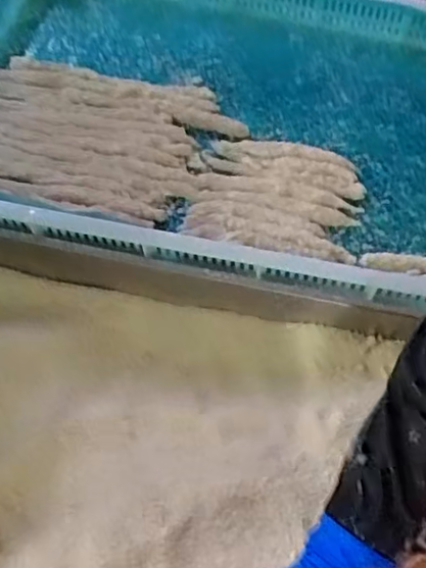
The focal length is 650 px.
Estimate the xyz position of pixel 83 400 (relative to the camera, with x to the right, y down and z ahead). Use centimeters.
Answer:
(-11.2, 10.1, 55.9)

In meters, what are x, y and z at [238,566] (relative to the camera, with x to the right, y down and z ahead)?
(0.019, 0.215, 0.469)

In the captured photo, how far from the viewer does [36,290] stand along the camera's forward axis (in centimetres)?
61.2

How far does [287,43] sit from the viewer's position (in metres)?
0.73

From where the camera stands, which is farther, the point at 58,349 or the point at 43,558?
the point at 58,349

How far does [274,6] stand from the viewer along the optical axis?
2.460ft

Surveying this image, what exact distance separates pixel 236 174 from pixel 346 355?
0.656ft

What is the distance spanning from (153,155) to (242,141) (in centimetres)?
8.9

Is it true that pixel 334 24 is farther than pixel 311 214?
Yes

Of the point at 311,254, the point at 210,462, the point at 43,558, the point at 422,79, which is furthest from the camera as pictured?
the point at 422,79

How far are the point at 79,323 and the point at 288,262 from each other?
7.71 inches

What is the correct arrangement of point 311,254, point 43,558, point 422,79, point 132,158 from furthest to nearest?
point 422,79, point 132,158, point 311,254, point 43,558

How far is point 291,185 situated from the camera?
618mm

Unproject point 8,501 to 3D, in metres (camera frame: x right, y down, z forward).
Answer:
(-0.164, 0.175, 0.512)

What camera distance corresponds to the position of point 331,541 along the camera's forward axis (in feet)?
1.23

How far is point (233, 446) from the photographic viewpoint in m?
0.53

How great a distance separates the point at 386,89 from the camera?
2.313 ft

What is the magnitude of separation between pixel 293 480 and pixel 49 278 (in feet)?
0.96

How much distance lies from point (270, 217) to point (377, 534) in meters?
0.32

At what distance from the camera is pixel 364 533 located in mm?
363

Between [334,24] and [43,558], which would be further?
[334,24]

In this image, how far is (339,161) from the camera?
635 millimetres

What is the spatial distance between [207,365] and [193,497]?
0.434ft
